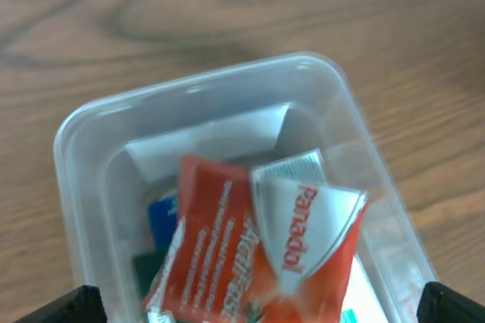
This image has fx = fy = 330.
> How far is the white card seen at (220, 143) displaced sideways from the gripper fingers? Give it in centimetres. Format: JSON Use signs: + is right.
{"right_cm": -2}
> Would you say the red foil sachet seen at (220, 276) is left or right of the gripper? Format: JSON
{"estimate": "left"}
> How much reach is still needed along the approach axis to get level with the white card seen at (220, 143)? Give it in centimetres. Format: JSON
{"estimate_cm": 13}
